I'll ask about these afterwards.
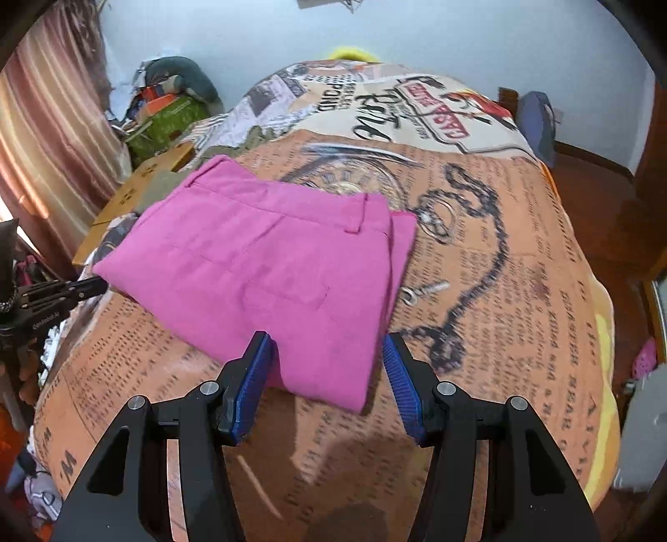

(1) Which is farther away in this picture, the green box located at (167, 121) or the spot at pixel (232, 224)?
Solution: the green box located at (167, 121)
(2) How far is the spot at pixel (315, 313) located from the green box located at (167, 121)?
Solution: 1660 millimeters
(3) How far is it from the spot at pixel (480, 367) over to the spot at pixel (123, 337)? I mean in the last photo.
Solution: 233 millimeters
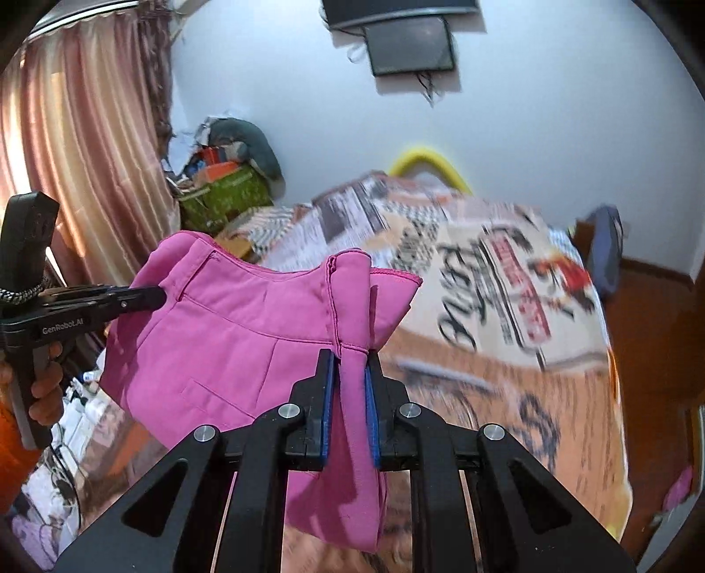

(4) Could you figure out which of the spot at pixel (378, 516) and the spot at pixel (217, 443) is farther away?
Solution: the spot at pixel (378, 516)
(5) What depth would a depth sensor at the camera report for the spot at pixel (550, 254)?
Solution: 397 millimeters
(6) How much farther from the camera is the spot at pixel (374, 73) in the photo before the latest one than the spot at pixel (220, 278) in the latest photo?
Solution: 282 millimeters
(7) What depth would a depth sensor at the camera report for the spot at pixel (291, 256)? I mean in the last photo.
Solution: 619 millimeters
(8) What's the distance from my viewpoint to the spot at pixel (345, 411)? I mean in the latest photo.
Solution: 113 millimeters
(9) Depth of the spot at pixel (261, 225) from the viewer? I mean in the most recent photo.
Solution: 1007 millimeters
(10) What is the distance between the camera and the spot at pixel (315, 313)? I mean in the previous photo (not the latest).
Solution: 138 millimeters
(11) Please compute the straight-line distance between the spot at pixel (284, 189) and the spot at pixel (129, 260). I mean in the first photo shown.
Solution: 139 millimeters
